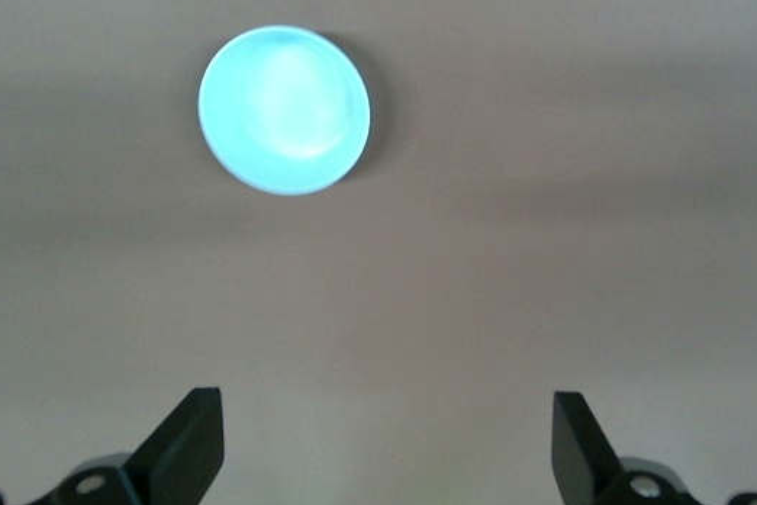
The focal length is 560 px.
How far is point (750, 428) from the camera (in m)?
0.581
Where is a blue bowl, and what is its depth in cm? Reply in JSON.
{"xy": [284, 111], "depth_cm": 43.5}
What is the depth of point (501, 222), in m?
0.481
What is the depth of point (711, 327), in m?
0.531
